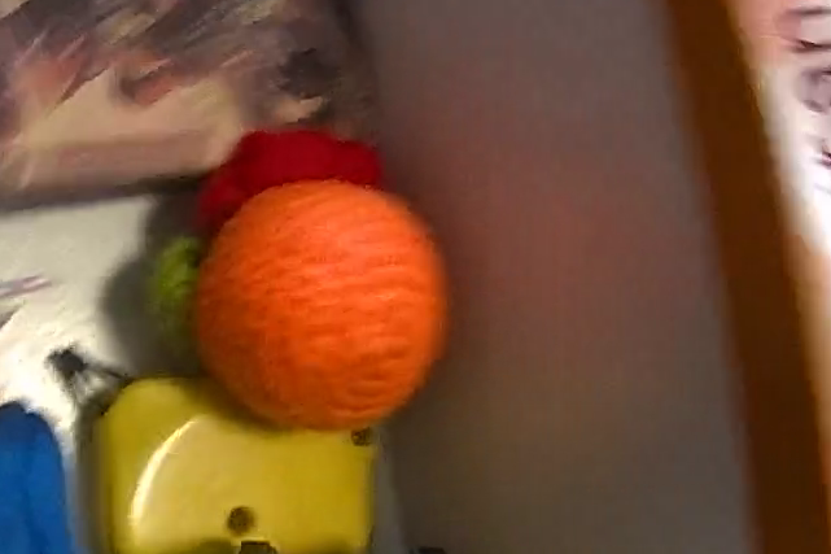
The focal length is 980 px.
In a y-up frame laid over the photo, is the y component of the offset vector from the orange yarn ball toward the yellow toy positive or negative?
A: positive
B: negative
B
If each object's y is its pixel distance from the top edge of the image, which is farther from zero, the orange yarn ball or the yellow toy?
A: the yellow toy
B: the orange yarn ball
A
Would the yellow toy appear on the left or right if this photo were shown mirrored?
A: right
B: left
A
